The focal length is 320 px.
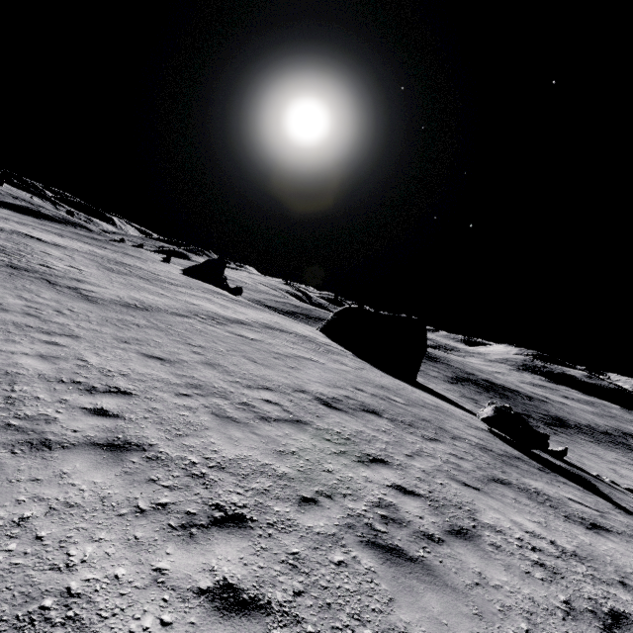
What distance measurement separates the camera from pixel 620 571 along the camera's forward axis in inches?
235

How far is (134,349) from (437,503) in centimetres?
915

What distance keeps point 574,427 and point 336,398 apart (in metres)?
74.9

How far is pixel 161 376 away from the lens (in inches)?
326

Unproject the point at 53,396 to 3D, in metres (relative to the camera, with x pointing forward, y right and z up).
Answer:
(5.74, -4.76, -1.44)

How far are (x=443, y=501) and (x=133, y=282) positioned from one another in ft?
86.0

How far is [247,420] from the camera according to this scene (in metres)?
7.22

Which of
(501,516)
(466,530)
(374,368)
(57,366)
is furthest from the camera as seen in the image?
(374,368)

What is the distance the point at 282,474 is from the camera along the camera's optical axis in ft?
18.0

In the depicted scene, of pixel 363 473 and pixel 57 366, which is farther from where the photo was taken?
pixel 57 366

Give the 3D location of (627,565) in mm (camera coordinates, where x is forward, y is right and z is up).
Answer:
(6309, 6200, -4958)

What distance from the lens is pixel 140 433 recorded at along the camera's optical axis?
5.39m

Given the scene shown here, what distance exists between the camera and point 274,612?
10.0ft

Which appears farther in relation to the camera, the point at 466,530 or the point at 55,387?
the point at 55,387

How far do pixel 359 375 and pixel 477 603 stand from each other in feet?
42.9

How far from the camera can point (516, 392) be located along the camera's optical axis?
7956cm

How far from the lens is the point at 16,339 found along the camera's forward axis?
7.77 meters

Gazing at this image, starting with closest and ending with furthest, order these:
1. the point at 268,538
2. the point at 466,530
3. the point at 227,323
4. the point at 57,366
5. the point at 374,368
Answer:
the point at 268,538
the point at 466,530
the point at 57,366
the point at 227,323
the point at 374,368

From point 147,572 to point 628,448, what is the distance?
288ft

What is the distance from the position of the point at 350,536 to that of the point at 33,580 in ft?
11.4

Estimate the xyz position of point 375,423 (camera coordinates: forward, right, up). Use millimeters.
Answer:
(9961, 1852, -3377)

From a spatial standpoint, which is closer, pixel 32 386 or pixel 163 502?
pixel 163 502

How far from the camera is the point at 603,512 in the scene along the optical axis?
9.04 metres
